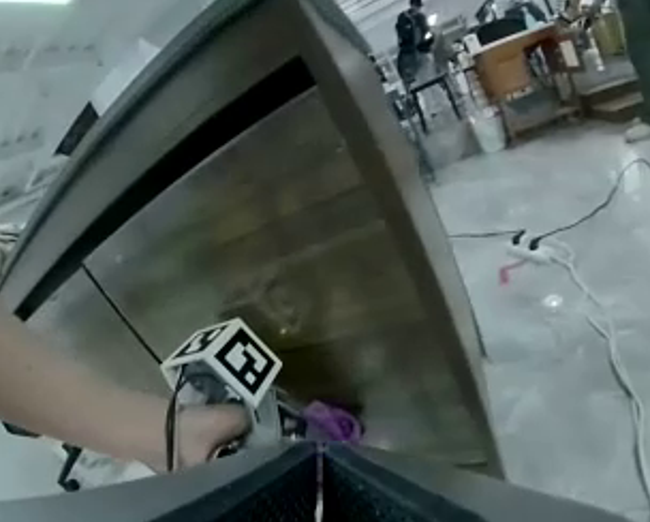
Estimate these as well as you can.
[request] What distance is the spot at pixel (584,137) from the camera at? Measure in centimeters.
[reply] about 170.6 centimeters
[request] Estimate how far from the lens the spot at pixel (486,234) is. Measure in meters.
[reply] about 1.311 meters
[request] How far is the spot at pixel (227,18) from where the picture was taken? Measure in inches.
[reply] about 7.7 inches
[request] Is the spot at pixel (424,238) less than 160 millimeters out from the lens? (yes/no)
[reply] no
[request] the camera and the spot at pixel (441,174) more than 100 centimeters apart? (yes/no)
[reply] yes
